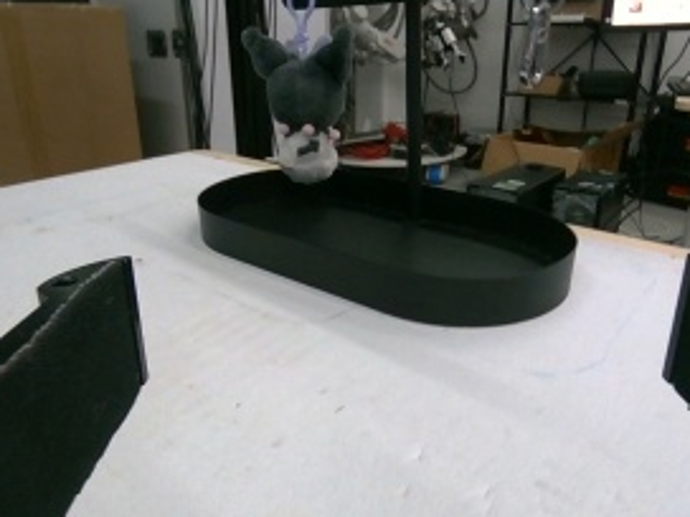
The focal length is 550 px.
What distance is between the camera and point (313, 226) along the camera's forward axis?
0.457 meters

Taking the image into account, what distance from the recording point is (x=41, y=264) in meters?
0.391

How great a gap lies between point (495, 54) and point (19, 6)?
8.031 feet

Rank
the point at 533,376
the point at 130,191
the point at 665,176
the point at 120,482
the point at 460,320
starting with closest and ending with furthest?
the point at 120,482 → the point at 533,376 → the point at 460,320 → the point at 130,191 → the point at 665,176

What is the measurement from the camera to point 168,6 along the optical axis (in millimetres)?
2137

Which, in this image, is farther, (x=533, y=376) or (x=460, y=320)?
(x=460, y=320)

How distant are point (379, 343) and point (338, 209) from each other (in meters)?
0.226

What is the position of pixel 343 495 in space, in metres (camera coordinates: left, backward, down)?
(0.000, -0.195, 0.084)

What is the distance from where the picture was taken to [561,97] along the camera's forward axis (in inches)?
110.57

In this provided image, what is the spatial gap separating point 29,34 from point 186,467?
2055 mm

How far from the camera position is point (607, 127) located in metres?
2.859

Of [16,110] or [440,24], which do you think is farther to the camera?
[440,24]

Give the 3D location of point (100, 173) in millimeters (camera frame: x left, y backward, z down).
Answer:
(287, -645, -100)

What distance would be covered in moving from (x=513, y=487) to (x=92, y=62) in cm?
222.2

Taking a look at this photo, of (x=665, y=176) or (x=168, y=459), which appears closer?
(x=168, y=459)

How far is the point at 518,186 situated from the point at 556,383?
1490 mm

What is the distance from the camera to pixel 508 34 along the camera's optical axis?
3.038m

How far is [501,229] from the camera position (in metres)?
0.418

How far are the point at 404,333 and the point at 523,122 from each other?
317.9 cm

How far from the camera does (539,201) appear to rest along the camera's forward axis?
5.532 ft

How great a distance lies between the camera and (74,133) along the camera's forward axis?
6.555 feet

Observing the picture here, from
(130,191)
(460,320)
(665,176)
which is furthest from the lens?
(665,176)

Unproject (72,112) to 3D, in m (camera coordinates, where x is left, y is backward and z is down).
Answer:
(0.985, -1.981, -0.527)
